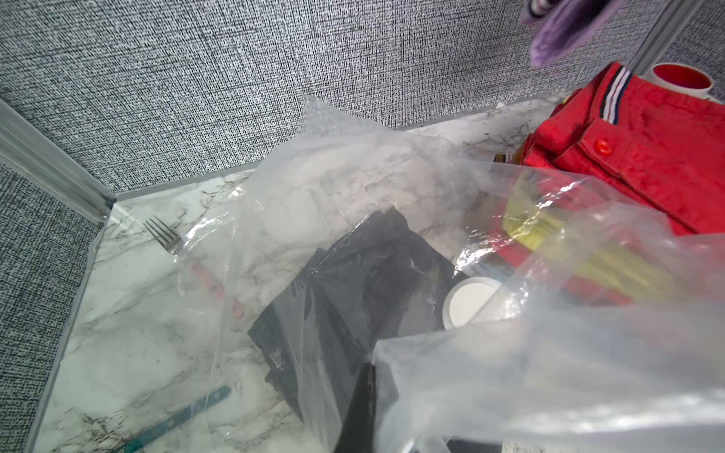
Q: The fork at (164,235) and the teal-handled utensil at (184,415): distance?
a. 24.1 centimeters
b. 11.0 centimeters
c. 2.3 centimeters
d. 5.1 centimeters
A: a. 24.1 centimeters
Q: Estimate the real-world distance between the spot at pixel (608,186) and the spot at pixel (273,290).
a. 26.1 centimeters
b. 38.1 centimeters
c. 17.9 centimeters
A: b. 38.1 centimeters
Q: How far from the camera would you say the teal-handled utensil at (184,415) is?
a. 11.9 centimeters
b. 26.3 centimeters
c. 8.0 centimeters
d. 17.7 centimeters
A: b. 26.3 centimeters
Q: Are the camera and the spot at pixel (608,186) separated by more than 53 centimeters?
a. No
b. Yes
A: a. No
